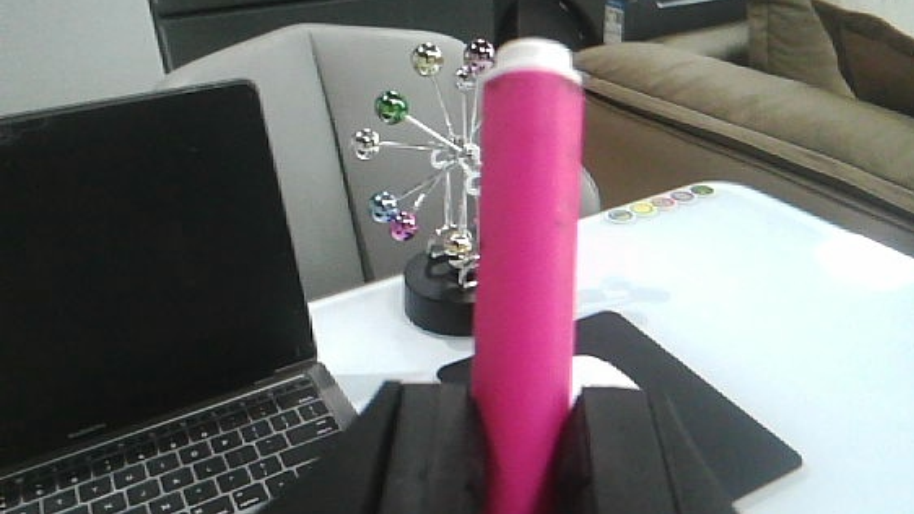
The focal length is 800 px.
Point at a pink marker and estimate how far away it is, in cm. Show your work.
Position in the image: (532, 87)
Edge pixels: (474, 364), (570, 368)
Apparent size = √((570 − 474)² + (368 − 364)²) = 96 px
Physical size ≈ 1.4 cm
Depth = focal length × physical size / apparent size = 800 × 1.4 / 96 = 11.7 cm
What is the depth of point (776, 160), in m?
1.277
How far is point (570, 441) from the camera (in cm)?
10.6
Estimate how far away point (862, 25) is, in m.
1.294
